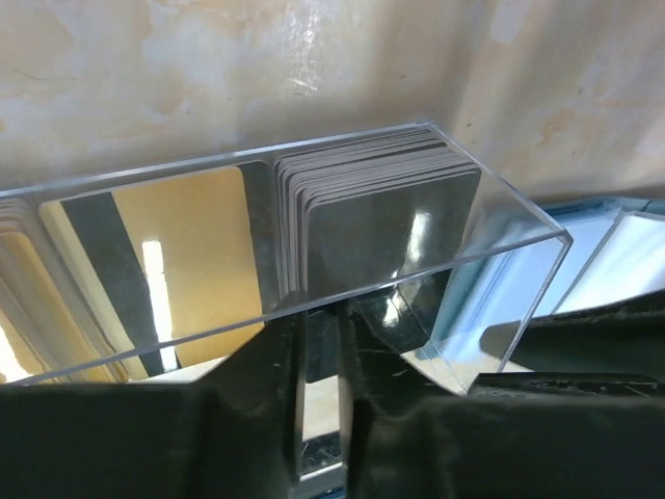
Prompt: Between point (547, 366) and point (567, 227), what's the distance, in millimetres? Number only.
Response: 76

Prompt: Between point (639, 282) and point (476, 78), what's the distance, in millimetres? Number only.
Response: 180

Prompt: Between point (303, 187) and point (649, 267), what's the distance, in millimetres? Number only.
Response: 217

